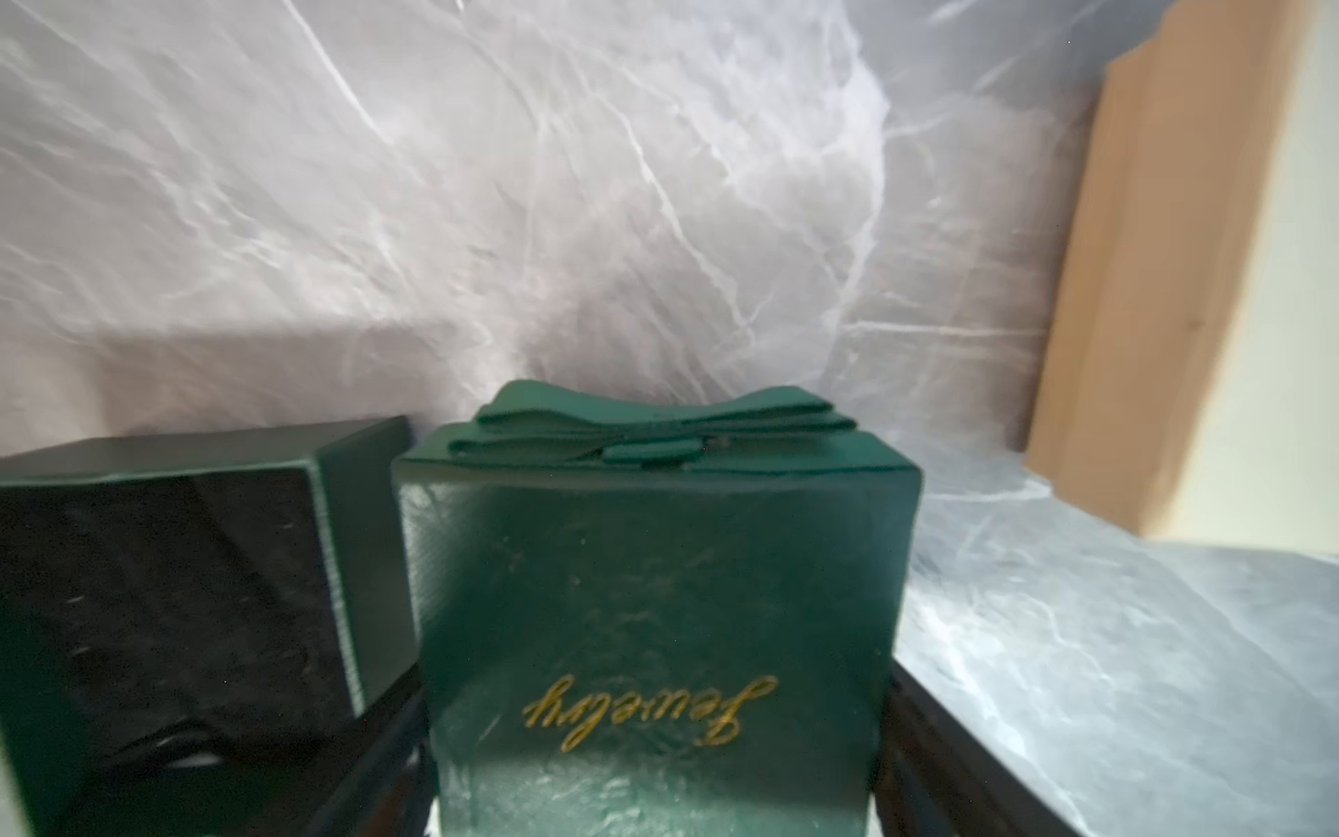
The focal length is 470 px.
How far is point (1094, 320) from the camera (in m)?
0.094
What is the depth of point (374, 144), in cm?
10.6
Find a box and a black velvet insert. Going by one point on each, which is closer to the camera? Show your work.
Box: at (657, 562), depth ~ 7.4 cm
Black velvet insert: at (169, 577), depth ~ 10.2 cm
Depths: 7.4 < 10.2
Closer to the camera: box
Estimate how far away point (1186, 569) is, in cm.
12.1
